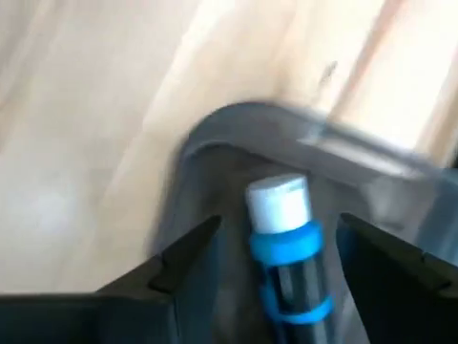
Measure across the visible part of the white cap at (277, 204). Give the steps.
Real size ≈ 2.8 cm
Edge pixels: (249, 210), (308, 198)
Size in the image = sqrt((308 - 249)^2 + (210 - 198)^2) = 60 px
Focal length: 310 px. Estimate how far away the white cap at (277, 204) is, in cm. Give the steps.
Depth = focal length * real size / size in the image = 310 * 2.8 / 60 = 14.5 cm
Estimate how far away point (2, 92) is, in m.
0.133
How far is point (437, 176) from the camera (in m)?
0.203
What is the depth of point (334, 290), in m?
0.186
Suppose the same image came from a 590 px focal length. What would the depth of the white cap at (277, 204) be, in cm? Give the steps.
Depth = focal length * real size / size in the image = 590 * 2.8 / 60 = 27.5 cm
